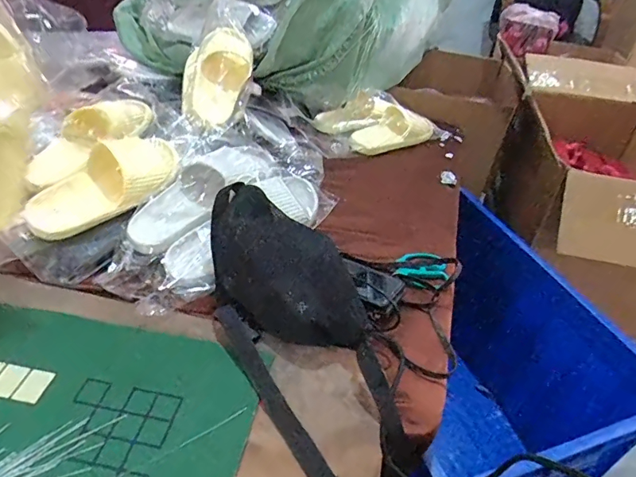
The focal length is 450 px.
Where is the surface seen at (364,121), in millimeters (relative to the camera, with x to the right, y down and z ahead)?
(111, -281, 1089)

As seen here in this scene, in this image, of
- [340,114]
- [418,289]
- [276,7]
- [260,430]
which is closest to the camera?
[260,430]

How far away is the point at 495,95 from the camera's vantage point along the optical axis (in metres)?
1.646

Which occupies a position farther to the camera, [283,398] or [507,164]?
[507,164]

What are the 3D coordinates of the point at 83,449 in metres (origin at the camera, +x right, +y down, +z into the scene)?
(-0.237, 0.213, 0.459)

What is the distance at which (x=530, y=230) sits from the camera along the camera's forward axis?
1423mm

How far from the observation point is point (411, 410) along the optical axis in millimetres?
536

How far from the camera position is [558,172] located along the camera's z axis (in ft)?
3.602

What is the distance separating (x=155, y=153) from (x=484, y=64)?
1.230 m

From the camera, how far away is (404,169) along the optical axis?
1.014m

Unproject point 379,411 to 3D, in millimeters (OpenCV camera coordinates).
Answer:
(69, 194, 509)

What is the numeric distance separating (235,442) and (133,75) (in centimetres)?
89.6

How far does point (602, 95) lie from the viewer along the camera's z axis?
5.555 feet

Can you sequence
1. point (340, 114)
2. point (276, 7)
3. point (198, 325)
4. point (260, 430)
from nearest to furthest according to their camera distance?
1. point (260, 430)
2. point (198, 325)
3. point (276, 7)
4. point (340, 114)

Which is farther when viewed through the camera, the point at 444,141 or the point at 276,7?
the point at 444,141

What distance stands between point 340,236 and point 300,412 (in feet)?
1.141

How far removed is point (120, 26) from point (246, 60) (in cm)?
61.9

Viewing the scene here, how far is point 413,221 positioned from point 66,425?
2.281 feet

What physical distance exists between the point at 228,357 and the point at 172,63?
33.18 inches

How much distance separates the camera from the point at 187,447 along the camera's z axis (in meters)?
0.468

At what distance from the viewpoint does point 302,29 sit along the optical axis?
100.2cm

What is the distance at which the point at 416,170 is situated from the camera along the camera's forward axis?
103.1cm

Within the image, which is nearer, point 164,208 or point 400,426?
point 400,426
